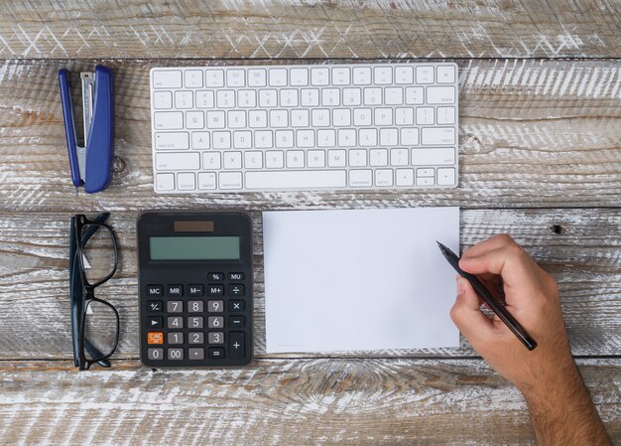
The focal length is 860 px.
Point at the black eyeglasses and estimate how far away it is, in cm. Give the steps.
Location: (83, 286)
Endpoints: (91, 221), (91, 364)
Apparent span = 364 - 221 = 143 px
Actual span: about 13.4 cm
Distance = focal length * actual span / apparent span = 860 * 13.4 / 143 = 80.6 cm
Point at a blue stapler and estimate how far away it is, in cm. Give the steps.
Location: (94, 129)
Endpoints: (89, 73), (91, 193)
Apparent span = sqrt((91 - 89)^2 + (193 - 73)^2) = 120 px
Actual span: about 10.8 cm
Distance = focal length * actual span / apparent span = 860 * 10.8 / 120 = 77.4 cm
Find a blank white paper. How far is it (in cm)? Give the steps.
Location: (358, 279)
Endpoints: (265, 283), (453, 275)
Apparent span = sqrt((453 - 265)^2 + (283 - 275)^2) = 188 px
Actual span: about 17.5 cm
Distance = focal length * actual span / apparent span = 860 * 17.5 / 188 = 80.1 cm
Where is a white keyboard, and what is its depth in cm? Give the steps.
Location: (303, 128)
Endpoints: (154, 128), (454, 125)
Apparent span = sqrt((454 - 154)^2 + (128 - 125)^2) = 300 px
Actual span: about 27.4 cm
Distance = focal length * actual span / apparent span = 860 * 27.4 / 300 = 78.5 cm
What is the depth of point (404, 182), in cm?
78.2
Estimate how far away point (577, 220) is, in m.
0.798
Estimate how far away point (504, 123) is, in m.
0.792
